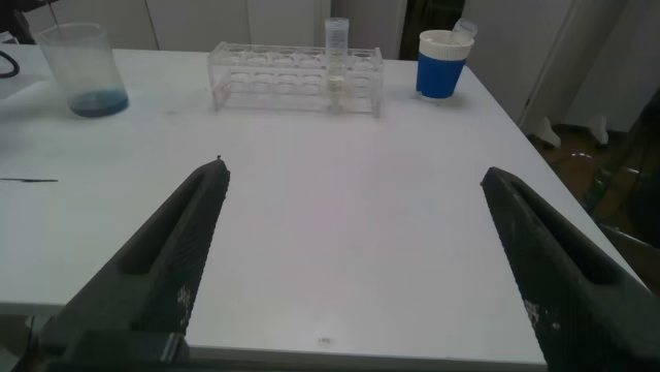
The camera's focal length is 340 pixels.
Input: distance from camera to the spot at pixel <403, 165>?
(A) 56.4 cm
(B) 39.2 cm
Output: (B)
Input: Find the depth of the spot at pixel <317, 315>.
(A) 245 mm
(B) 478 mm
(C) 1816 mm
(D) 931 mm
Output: (A)
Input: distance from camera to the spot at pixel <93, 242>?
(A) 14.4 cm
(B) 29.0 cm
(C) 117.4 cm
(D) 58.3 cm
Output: (B)
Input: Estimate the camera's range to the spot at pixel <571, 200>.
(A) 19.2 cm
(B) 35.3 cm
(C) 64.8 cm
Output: (B)
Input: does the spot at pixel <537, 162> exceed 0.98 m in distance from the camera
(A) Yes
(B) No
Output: (B)
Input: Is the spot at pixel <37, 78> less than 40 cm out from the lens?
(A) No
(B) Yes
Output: (A)
